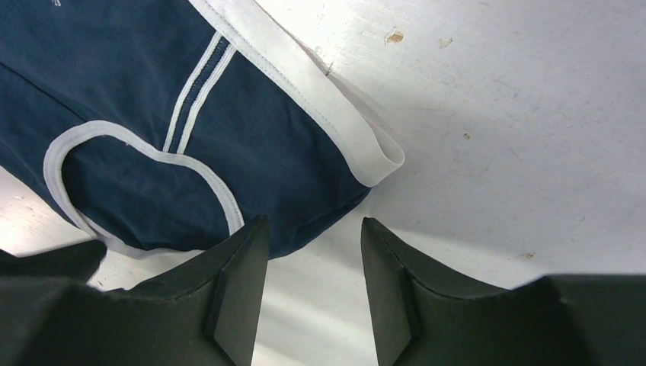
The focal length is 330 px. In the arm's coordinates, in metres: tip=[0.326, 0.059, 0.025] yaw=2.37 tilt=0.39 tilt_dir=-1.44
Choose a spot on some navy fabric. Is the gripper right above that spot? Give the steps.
Navy fabric: at (100, 56)
Spot straight below the gripper: (318, 213)
Gap right in the picture ≈ -0.097 m
Gap up in the picture ≈ 0.064 m
Picture right, in the arm's axes = (cos(yaw), sin(yaw)) = (cos(2.37), sin(2.37)) = (-0.717, 0.697)
Picture up, in the arm's axes = (-sin(yaw), cos(yaw)) = (-0.697, -0.717)
Move = gap right · picture right + gap up · picture up = -0.097 · (-0.717, 0.697) + 0.064 · (-0.697, -0.717) = (0.025, -0.113) m
New position = tip + move = (0.326, 0.059) + (0.025, -0.113) = (0.351, -0.054) m
Distance to move = √(0.025² + (-0.113)²) = 0.116 m
Lined up (within 0.02 m)? 0.116 ≥ 0.02, so no
